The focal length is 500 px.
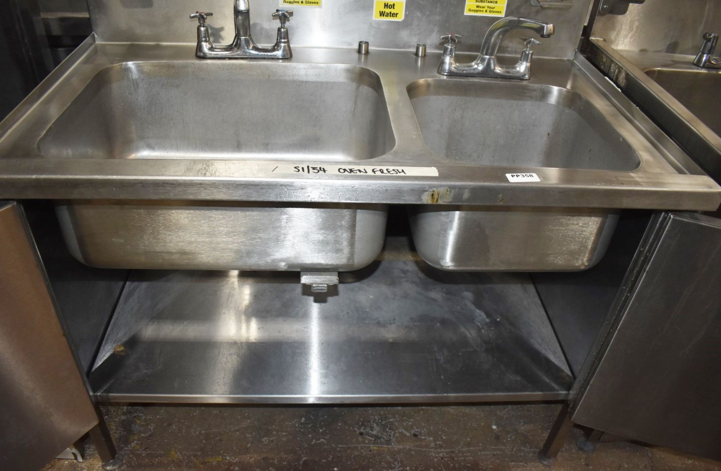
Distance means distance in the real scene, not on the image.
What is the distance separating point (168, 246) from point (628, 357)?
100 cm

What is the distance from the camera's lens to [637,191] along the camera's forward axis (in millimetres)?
885

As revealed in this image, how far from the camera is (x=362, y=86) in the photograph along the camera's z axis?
1.33 metres

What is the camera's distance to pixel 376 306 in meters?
1.58

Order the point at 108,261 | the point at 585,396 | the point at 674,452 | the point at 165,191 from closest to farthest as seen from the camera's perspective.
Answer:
the point at 165,191, the point at 108,261, the point at 585,396, the point at 674,452

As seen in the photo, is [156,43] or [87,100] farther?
[156,43]

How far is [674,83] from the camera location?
1366 millimetres

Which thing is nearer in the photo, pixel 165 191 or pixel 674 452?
pixel 165 191

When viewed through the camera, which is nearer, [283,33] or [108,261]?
[108,261]

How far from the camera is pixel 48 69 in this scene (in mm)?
1388

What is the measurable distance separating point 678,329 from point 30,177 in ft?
4.04

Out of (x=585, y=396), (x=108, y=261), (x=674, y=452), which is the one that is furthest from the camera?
(x=674, y=452)

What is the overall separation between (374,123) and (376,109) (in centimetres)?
4

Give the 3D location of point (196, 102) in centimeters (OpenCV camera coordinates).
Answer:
(-43, -35, 134)

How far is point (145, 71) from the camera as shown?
1.28m

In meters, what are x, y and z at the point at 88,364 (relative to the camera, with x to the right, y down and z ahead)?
(-0.69, 0.33, 1.27)

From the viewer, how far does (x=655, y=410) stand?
1175 mm

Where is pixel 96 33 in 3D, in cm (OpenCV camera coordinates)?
(-69, -53, 132)

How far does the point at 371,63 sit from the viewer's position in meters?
1.32

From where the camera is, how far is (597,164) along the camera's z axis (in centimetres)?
118

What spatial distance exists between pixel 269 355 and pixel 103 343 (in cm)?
45

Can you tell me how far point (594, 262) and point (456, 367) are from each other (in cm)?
50

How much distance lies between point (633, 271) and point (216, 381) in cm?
101
